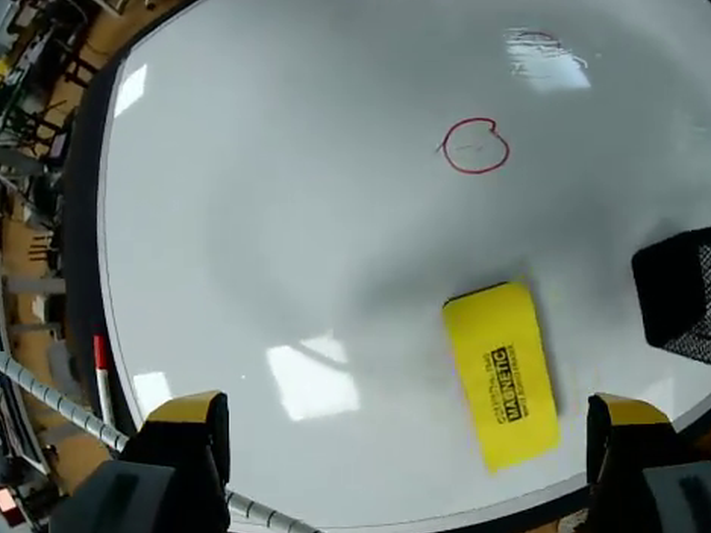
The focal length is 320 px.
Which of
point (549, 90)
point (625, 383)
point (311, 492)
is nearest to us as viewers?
point (625, 383)

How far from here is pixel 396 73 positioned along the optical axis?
0.20 metres

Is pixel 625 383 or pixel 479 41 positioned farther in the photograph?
pixel 479 41

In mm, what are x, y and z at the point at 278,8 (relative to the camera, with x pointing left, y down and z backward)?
(88, -247, -230)

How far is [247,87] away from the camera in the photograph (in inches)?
8.93

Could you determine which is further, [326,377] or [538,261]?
[326,377]

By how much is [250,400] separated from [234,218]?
0.431ft

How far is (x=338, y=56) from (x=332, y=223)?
0.442ft

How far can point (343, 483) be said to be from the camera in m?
0.20

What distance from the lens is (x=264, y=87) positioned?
0.731ft

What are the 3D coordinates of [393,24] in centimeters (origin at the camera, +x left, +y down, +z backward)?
(-2.2, -19.4, -20.2)

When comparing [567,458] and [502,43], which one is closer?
[567,458]

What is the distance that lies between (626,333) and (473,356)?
11.9cm

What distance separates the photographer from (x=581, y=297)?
0.17 metres

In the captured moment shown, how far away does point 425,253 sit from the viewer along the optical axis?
7.45 inches

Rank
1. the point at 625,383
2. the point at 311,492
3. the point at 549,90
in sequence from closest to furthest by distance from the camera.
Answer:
1. the point at 625,383
2. the point at 549,90
3. the point at 311,492

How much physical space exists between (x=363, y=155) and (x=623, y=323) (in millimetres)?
212

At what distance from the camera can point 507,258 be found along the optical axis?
17.8cm

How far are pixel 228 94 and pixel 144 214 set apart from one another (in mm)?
128

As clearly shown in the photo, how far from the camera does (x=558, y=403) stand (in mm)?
165

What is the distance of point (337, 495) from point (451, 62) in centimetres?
33.2

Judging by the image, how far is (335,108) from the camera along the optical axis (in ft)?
0.68

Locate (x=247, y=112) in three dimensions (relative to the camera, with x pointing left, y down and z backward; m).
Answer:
(0.090, -0.120, -0.224)
